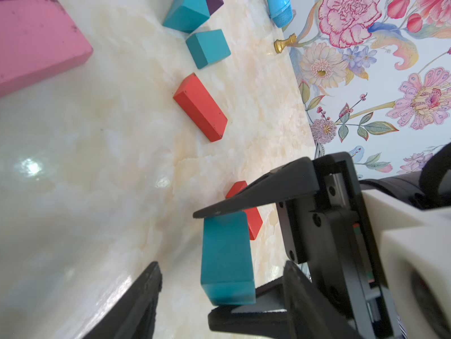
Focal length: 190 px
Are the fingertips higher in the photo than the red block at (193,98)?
No.
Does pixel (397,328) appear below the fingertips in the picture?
Yes.
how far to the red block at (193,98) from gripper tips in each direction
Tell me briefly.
The move is 2.8 centimetres left, 6.0 centimetres up and 12.0 centimetres forward.
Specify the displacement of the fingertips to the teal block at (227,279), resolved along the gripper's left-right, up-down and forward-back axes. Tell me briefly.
About 0.2 centimetres right, 0.5 centimetres down and 0.0 centimetres back.
